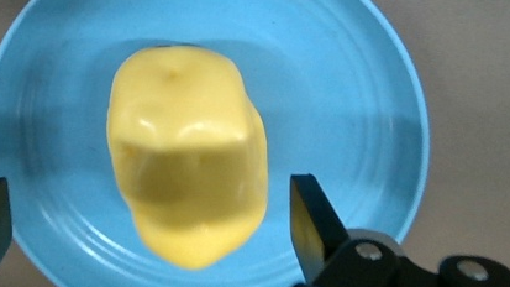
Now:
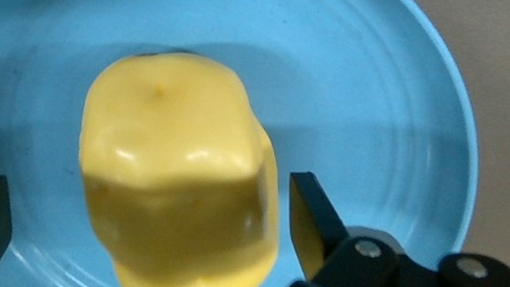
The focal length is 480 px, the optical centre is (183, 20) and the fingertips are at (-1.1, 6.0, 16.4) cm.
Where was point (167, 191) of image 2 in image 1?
[178, 151]
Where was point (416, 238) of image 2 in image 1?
[382, 204]
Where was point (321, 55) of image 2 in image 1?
[304, 50]
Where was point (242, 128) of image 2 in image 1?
[238, 104]
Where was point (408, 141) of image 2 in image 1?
[375, 123]
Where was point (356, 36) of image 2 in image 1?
[332, 35]
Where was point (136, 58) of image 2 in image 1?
[154, 49]
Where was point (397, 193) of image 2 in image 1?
[367, 167]
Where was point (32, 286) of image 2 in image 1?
[61, 247]
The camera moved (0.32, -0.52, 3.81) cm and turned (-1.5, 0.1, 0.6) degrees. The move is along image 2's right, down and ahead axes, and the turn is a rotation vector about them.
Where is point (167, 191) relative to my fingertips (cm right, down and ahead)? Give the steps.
In image 1: (178, 151)
Lens distortion: small
Without the rotation = (178, 151) rotated by (1.5, -0.1, -0.6) degrees = (178, 138)
Disparity in y = 138 - 191 = -53 px
Pixels from centre = 138 - 20 = 118 px
Depth = (focal length × move down - pixels from centre × move ahead) / disparity = (480 × (-0.52) - 118 × 3.81) / (-53) = (-249.6 - 449.58) / (-53) = -699.18 / (-53) = 13.2 cm
Right of the camera = (x - centre x) × depth / focal length = (167 - 183) × 13.2 / 480 = -0.4 cm
Down from the camera = (y - centre y) × depth / focal length = (191 - 20) × 13.2 / 480 = 4.7 cm
From the fingertips = (right, down, depth) - fingertips = (-0.4, 4.7, 13.2) - (-1.1, 6.0, 16.4) = (0.7, -1.3, -3.2) cm
Between the fingers? maybe
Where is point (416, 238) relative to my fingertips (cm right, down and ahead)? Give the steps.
In image 1: (382, 204)
Lens distortion: small
Without the rotation = (382, 204) rotated by (1.5, -0.1, -0.6) degrees = (381, 188)
Disparity in y = 188 - 238 = -50 px
Pixels from centre = 188 - 20 = 168 px
Depth = (focal length × move down - pixels from centre × move ahead) / disparity = (480 × (-0.52) - 168 × 3.81) / (-50) = (-249.6 - 640.08) / (-50) = -889.68 / (-50) = 17.8 cm
Right of the camera ≈ 8.8 cm
Down from the camera ≈ 8.2 cm
From the fingertips = (right, down, depth) - fingertips = (8.8, 8.2, 17.8) - (-1.1, 6.0, 16.4) = (9.9, 2.2, 1.4) cm
Between the fingers? no
